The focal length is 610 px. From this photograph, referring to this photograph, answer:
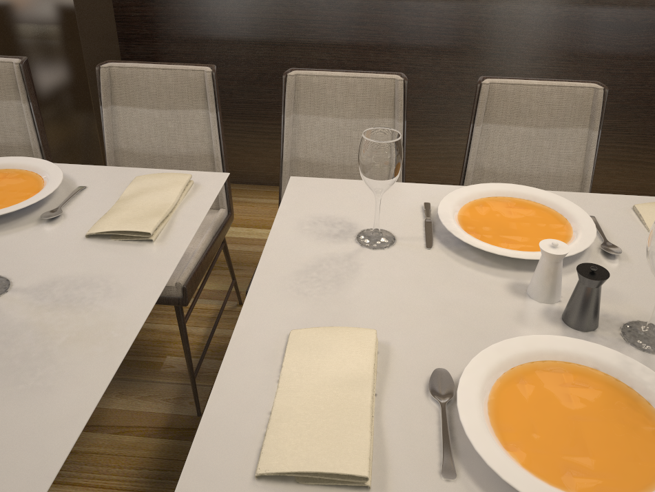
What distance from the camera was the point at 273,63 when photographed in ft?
9.20

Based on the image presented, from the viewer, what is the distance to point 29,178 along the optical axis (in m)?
1.43

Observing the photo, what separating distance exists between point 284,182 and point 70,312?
958mm

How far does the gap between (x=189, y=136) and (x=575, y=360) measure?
52.9 inches

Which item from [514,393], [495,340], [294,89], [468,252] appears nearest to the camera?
[514,393]

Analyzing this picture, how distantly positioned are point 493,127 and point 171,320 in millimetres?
1297

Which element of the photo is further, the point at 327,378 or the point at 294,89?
the point at 294,89

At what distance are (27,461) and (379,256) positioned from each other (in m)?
0.68

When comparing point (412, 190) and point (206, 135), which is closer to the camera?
point (412, 190)

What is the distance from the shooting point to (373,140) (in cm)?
110

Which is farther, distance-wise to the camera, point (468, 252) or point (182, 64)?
point (182, 64)

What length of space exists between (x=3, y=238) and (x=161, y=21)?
1824 mm

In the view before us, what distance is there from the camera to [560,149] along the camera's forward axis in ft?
5.81

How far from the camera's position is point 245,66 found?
2.82 metres

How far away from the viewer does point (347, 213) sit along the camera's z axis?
134 cm

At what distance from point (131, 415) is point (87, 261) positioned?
83 centimetres

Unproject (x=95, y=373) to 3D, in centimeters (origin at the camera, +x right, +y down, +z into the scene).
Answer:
(-34, 19, 92)

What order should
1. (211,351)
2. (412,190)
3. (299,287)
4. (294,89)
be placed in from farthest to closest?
(211,351)
(294,89)
(412,190)
(299,287)

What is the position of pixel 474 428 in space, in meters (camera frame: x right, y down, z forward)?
(0.19, 0.23, 0.80)

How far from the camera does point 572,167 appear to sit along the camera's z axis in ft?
5.89

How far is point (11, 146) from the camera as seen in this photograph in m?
1.95

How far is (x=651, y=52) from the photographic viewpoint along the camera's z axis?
260cm

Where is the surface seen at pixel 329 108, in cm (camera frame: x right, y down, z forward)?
(1, -41, 179)
